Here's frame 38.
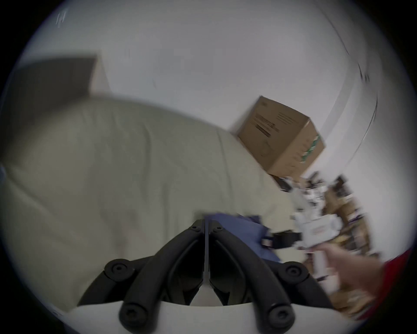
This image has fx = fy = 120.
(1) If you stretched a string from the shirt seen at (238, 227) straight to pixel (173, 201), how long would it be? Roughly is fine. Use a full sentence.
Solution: The distance separating the shirt seen at (238, 227) and pixel (173, 201) is roughly 208 millimeters.
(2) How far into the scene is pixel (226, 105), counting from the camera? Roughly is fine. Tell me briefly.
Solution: The distance from the camera to pixel (226, 105) is 1042 millimeters.
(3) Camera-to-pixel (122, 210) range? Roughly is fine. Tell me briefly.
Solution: In camera coordinates, pixel (122, 210) has a depth of 202 millimeters.
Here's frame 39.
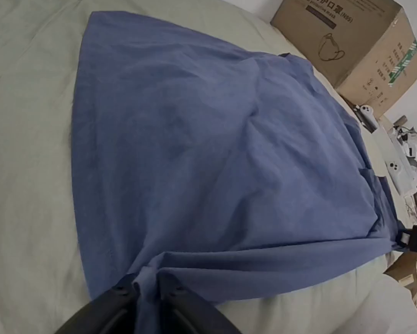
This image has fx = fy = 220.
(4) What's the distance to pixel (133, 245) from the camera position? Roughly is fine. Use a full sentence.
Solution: From where the picture was taken, pixel (133, 245) is about 120 millimeters away.
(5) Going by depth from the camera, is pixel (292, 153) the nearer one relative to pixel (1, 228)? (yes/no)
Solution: No.
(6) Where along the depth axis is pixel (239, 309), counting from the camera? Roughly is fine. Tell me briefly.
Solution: The z-distance from the camera to pixel (239, 309) is 140 millimeters.
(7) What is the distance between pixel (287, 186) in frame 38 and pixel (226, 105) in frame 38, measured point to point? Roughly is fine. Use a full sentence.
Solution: The Euclidean distance from pixel (287, 186) in frame 38 to pixel (226, 105) in frame 38 measures 882 millimeters.
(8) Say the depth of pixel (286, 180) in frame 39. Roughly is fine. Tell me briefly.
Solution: Pixel (286, 180) in frame 39 is at a depth of 223 millimeters.
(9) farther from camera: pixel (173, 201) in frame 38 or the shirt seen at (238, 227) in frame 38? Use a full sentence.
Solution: In terms of distance to the camera, between pixel (173, 201) in frame 38 and the shirt seen at (238, 227) in frame 38 the larger belongs to the shirt seen at (238, 227) in frame 38.
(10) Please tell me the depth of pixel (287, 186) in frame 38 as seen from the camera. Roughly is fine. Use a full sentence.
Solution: From where the picture was taken, pixel (287, 186) in frame 38 is about 870 millimeters away.
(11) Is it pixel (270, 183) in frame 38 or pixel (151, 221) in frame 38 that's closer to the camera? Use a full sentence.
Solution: For pixel (270, 183) in frame 38 versus pixel (151, 221) in frame 38, closer to the camera is pixel (151, 221) in frame 38.
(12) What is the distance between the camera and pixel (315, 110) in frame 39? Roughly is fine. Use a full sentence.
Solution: The distance from the camera to pixel (315, 110) in frame 39 is 398 millimeters.
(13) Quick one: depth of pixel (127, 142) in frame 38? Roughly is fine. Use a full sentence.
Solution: From where the picture was taken, pixel (127, 142) in frame 38 is about 358 millimeters away.
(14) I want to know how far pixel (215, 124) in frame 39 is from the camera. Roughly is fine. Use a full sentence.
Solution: In camera coordinates, pixel (215, 124) in frame 39 has a depth of 212 millimeters.
